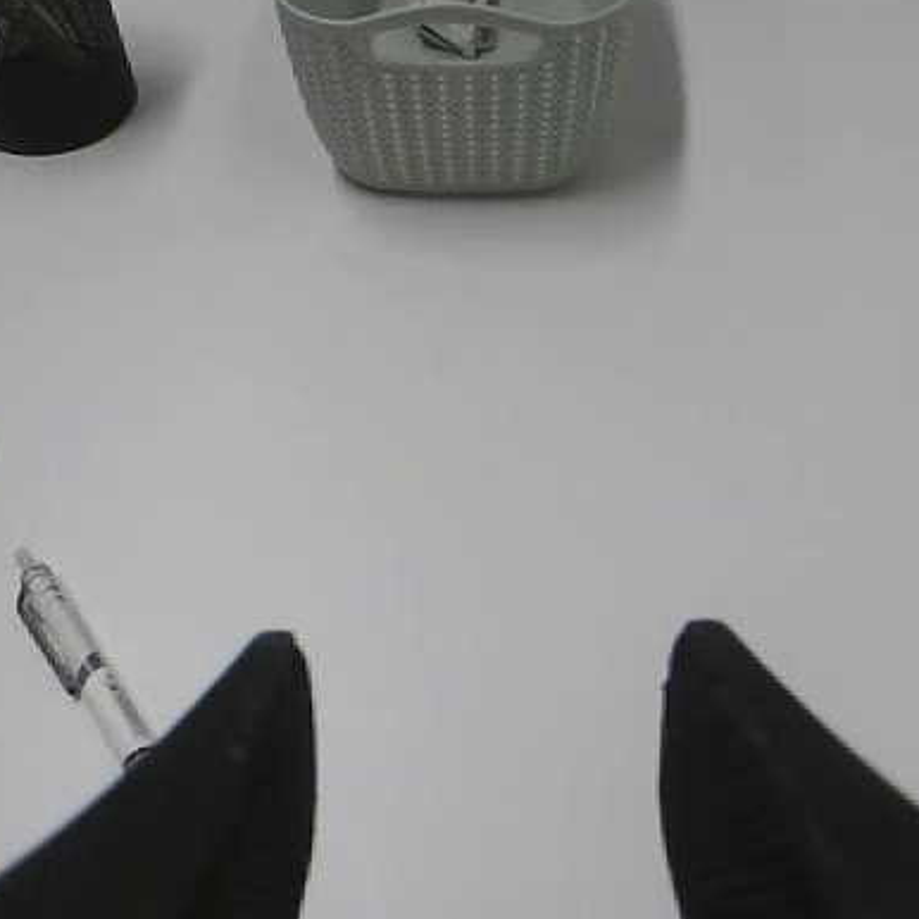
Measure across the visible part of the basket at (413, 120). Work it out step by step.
Physical size ~ 13.1 cm
Edge pixels: (296, 71), (617, 71)
Size in pixels = 617 - 296 = 321 px
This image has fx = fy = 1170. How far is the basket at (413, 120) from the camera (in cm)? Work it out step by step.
Distance = focal length * physical size / size in pixels = 1170 * 13.1 / 321 = 47.7 cm
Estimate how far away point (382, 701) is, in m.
0.370
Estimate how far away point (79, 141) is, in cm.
54.2
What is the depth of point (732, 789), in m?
0.095
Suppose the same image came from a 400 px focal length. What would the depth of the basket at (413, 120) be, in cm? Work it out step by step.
Distance = focal length * physical size / size in pixels = 400 * 13.1 / 321 = 16.3 cm
